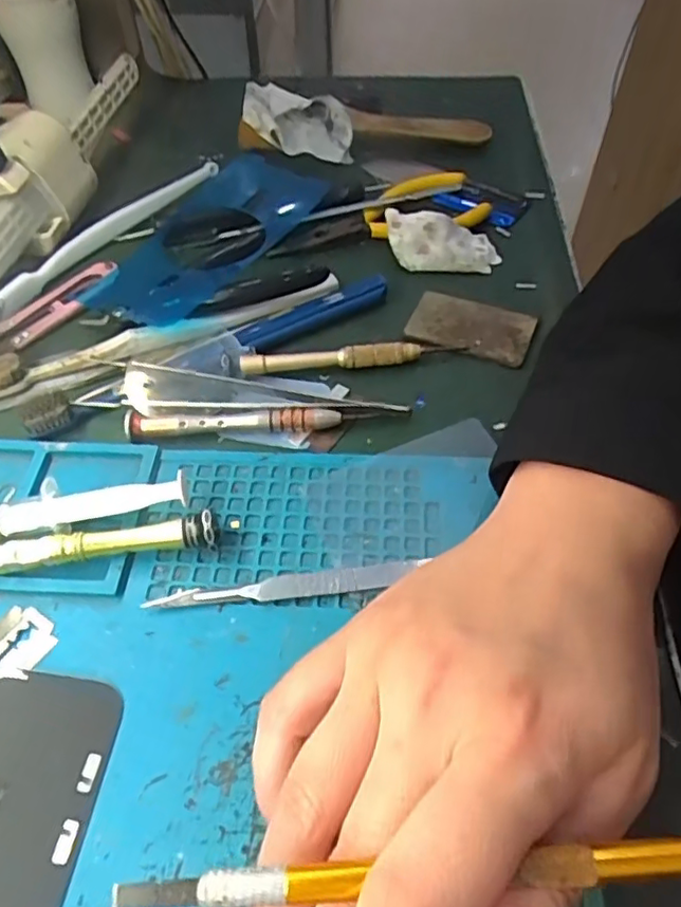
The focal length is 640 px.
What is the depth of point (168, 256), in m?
0.350
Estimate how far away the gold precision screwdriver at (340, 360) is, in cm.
30.3
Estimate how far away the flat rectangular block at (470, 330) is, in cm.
31.9
